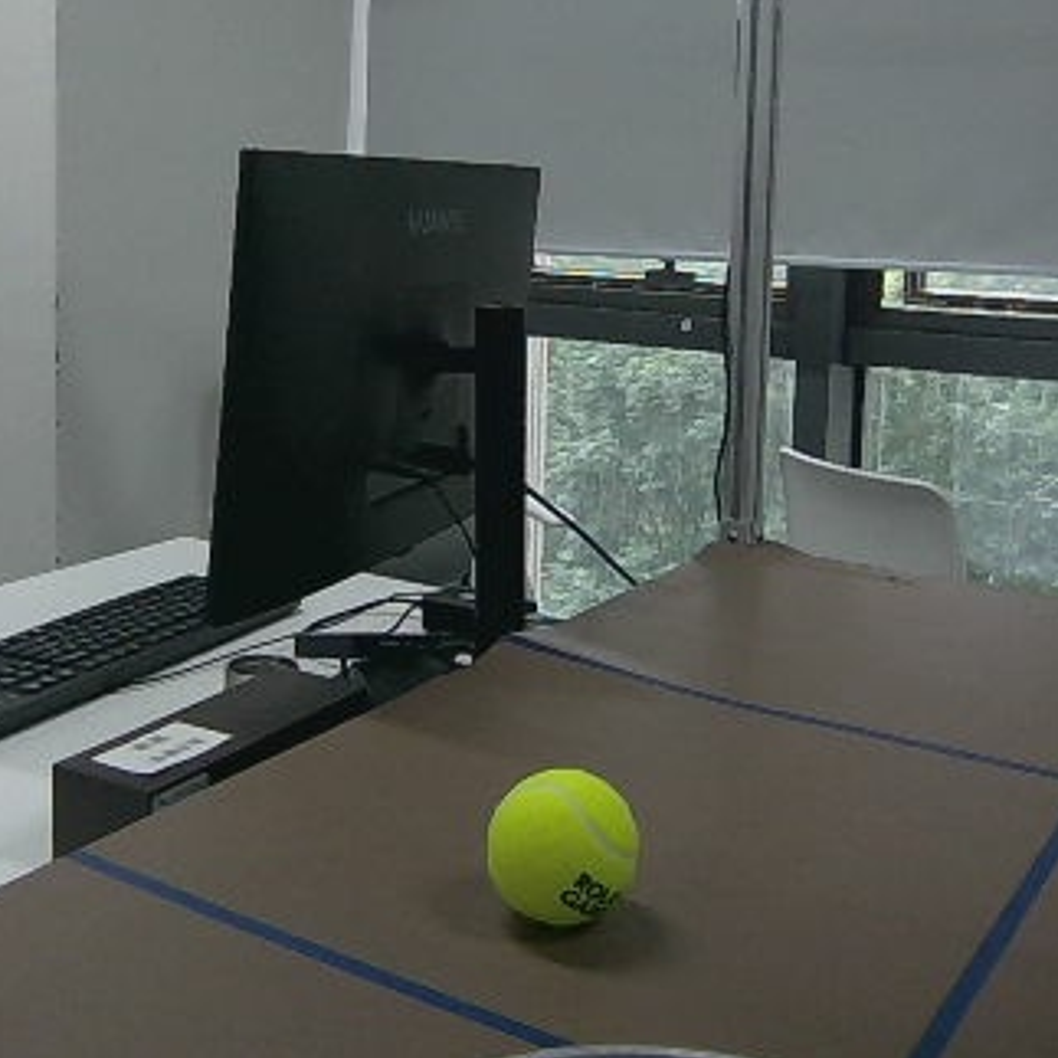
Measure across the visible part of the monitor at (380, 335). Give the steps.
True size ≈ 31.8 cm
Endpoints: (367, 568), (391, 159)
Size in the image = √((391 - 367)² + (568 - 159)²) = 410 px
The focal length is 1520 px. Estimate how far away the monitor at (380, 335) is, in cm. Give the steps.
Depth = focal length × true size / size in the image = 1520 × 31.8 / 410 = 117.9 cm
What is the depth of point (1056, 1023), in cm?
62.0
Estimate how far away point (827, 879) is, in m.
0.742
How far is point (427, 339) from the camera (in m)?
1.245
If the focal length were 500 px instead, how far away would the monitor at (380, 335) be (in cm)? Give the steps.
Depth = focal length × true size / size in the image = 500 × 31.8 / 410 = 38.8 cm
